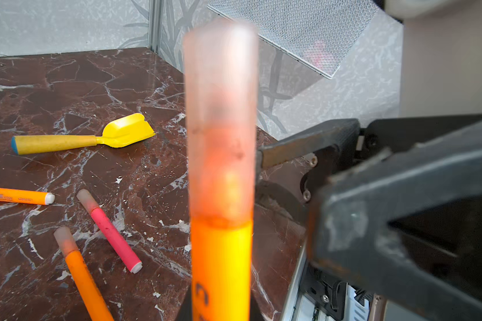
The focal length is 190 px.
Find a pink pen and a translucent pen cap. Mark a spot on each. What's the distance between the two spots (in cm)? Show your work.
Pink pen: at (115, 239), depth ≈ 25.1 cm
Translucent pen cap: at (63, 236), depth ≈ 23.4 cm
Gap in the image plane ≈ 5.4 cm
Depth gap = 25.1 − 23.4 = 1.7 cm
Total distance = √(gap in the image plane² + depth gap²) = √(5.4² + 1.7²) = 5.7 cm
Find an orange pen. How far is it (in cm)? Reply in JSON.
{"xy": [102, 318], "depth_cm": 19.9}
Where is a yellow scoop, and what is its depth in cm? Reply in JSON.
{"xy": [128, 130], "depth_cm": 38.4}
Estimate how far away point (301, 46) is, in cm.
43.9
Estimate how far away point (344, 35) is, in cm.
40.9
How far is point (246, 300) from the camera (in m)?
0.06
